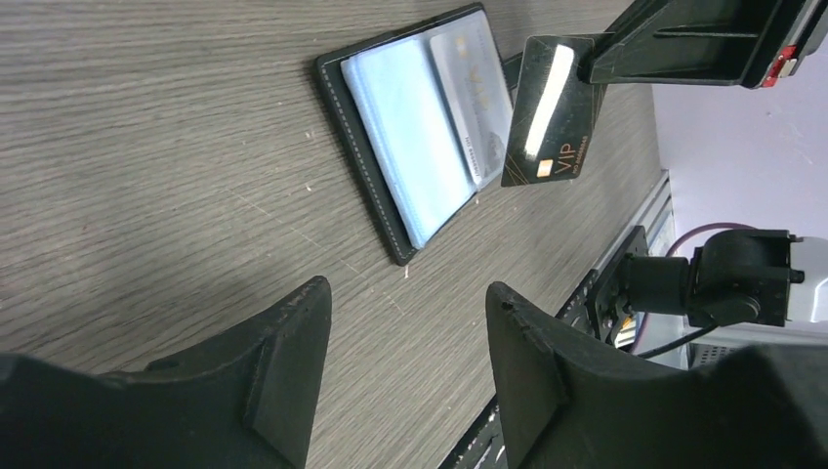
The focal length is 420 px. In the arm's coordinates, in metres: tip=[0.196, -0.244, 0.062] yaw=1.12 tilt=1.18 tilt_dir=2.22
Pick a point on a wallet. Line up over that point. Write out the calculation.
Wallet: pixel (387, 199)
Spot straight below the gripper: (321, 285)
Error right in the image: about 0.030 m
Error up in the image: about 0.041 m
Image right, in the arm's axes = (cos(yaw), sin(yaw)) = (cos(1.12), sin(1.12)) = (0.436, 0.900)
Image up, in the arm's axes = (-sin(yaw), cos(yaw)) = (-0.900, 0.436)
Move = error right * image right + error up * image up = 0.030 * (0.436, 0.900) + 0.041 * (-0.900, 0.436) = (-0.024, 0.045) m
New position = tip + move = (0.196, -0.244) + (-0.024, 0.045) = (0.172, -0.199) m
Distance to move = sqrt((-0.024)^2 + 0.045^2) = 0.051 m
Already lined up (within 0.02 m)? 0.051 >= 0.02, so no
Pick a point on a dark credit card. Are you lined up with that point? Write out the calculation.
Dark credit card: pixel (556, 100)
Spot straight below the gripper: (321, 285)
Error right in the image: about 0.097 m
Error up in the image: about 0.096 m
Image right, in the arm's axes = (cos(yaw), sin(yaw)) = (cos(1.12), sin(1.12)) = (0.436, 0.900)
Image up, in the arm's axes = (-sin(yaw), cos(yaw)) = (-0.900, 0.436)
Move = error right * image right + error up * image up = 0.097 * (0.436, 0.900) + 0.096 * (-0.900, 0.436) = (-0.044, 0.129) m
New position = tip + move = (0.196, -0.244) + (-0.044, 0.129) = (0.152, -0.115) m
Distance to move = sqrt((-0.044)^2 + 0.129^2) = 0.136 m
Lined up (within 0.02 m)? 0.136 >= 0.02, so no
